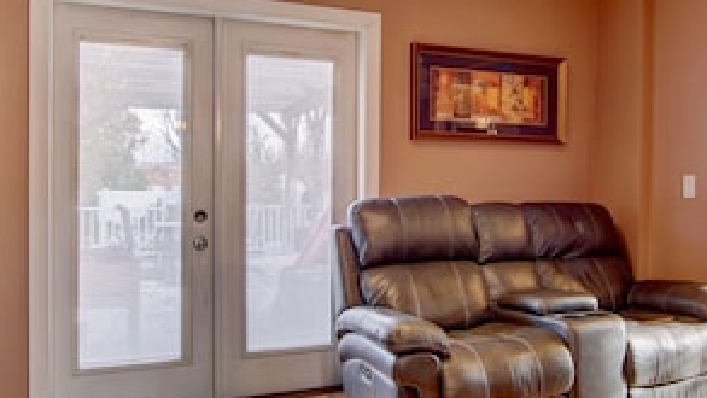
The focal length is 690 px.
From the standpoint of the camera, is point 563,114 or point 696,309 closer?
point 696,309

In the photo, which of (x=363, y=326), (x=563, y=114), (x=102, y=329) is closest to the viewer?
(x=363, y=326)

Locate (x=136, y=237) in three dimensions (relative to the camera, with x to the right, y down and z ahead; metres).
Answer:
(-1.05, 0.19, 3.60)

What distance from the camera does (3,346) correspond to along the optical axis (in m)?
3.38

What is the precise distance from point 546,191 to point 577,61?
2.93 feet

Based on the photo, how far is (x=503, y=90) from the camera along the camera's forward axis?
4.22 m

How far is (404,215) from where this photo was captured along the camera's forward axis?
3.52 m

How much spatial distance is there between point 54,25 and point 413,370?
2.34 m

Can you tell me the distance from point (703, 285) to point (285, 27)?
2630mm

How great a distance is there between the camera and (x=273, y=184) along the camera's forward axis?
384 centimetres

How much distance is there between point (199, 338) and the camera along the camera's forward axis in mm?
3720

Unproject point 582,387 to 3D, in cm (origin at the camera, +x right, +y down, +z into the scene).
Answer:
(102, 83, 296)

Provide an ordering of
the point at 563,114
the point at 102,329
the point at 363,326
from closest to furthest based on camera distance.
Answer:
the point at 363,326, the point at 102,329, the point at 563,114

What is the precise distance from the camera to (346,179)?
3978 millimetres

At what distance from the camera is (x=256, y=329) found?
151 inches

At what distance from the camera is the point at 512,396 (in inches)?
109

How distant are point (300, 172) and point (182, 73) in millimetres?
795

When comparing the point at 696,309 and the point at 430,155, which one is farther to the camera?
the point at 430,155

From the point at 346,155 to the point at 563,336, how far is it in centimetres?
163

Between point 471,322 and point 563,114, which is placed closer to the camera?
point 471,322

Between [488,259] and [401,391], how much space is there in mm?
1189

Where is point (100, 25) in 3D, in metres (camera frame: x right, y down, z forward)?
(-1.20, -0.85, 3.53)

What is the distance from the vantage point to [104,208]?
11.7 feet
